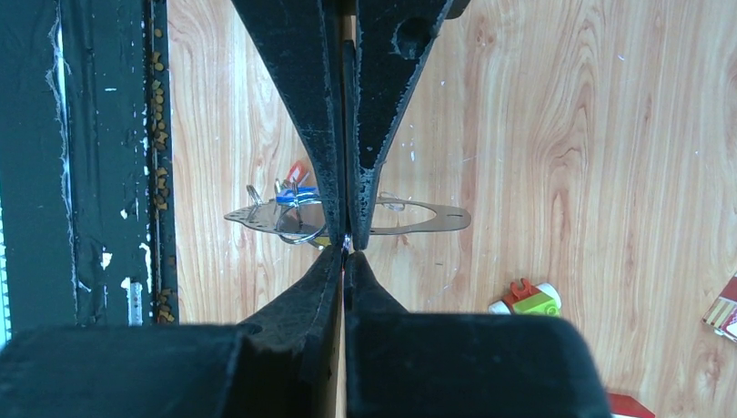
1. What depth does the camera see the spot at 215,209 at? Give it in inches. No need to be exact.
13
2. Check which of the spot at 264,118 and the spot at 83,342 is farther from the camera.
spot at 264,118
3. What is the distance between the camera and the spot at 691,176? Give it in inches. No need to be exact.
16
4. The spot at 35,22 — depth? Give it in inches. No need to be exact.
12
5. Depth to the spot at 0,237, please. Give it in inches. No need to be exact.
13
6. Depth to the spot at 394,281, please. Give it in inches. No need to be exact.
15
